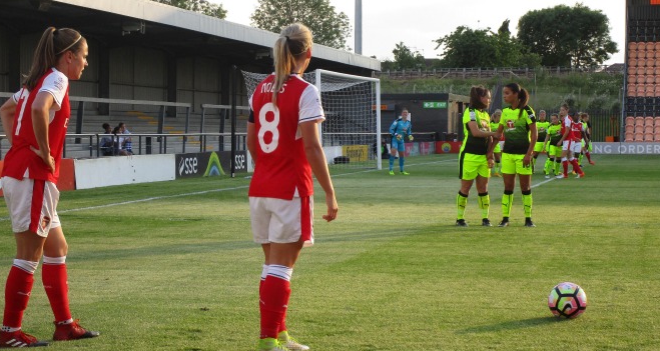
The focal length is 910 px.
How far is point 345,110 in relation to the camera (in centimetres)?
3948

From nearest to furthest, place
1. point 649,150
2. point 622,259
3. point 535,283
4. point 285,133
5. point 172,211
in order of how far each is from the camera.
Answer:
1. point 285,133
2. point 535,283
3. point 622,259
4. point 172,211
5. point 649,150

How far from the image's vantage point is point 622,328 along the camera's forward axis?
6.08 meters

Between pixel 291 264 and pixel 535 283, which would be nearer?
pixel 291 264

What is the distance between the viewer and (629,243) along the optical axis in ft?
35.7

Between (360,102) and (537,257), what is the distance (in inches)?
1252

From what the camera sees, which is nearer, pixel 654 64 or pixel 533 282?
pixel 533 282

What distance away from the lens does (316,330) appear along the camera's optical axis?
19.9ft

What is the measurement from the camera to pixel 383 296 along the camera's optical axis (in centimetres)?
734

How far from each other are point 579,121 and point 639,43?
31.0m

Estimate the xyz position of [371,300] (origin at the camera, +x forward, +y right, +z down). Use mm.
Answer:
(7159, 325, 991)

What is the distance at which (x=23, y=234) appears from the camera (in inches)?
221

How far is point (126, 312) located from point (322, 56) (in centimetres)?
3620

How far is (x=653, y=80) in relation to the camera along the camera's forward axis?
180 feet

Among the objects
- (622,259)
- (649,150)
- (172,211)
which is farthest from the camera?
(649,150)

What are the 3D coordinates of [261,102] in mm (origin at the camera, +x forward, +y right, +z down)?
(5358, -402, -432)

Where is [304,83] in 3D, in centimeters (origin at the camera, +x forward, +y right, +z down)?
(527, -15, -54)

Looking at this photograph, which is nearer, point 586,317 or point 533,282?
point 586,317

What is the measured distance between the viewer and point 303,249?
10.3 m

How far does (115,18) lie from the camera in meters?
30.1

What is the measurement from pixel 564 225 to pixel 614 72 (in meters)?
66.6

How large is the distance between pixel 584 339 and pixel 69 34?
382 cm

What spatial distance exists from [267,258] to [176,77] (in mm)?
39502
